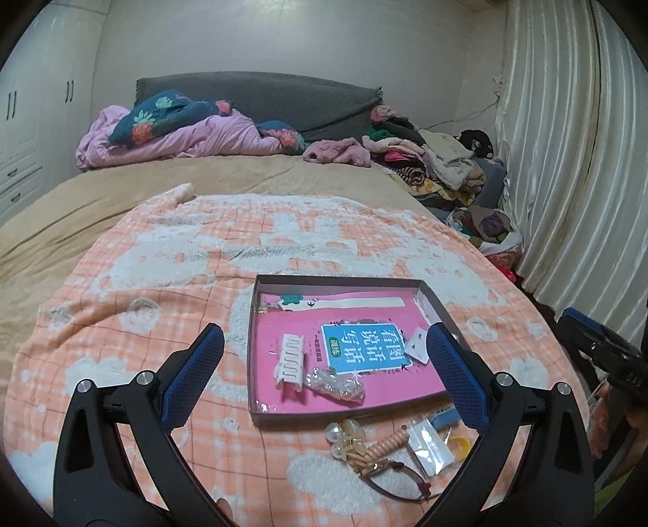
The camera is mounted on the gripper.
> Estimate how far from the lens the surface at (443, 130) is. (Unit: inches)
79.4 inches
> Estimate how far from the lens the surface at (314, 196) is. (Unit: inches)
32.9 inches
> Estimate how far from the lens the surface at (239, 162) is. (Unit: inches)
45.6 inches
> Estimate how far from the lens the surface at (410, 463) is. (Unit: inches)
7.8 inches
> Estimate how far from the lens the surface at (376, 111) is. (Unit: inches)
70.2 inches
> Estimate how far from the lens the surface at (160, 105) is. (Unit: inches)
39.4 inches
